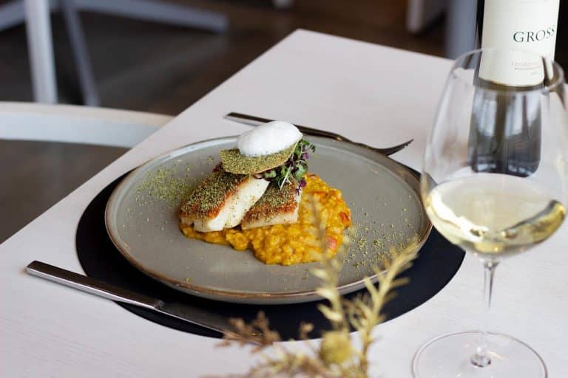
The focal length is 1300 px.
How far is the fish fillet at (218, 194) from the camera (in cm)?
99.1
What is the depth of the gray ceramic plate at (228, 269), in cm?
99.9
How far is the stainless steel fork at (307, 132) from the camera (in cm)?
116.8
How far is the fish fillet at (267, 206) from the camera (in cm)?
98.1
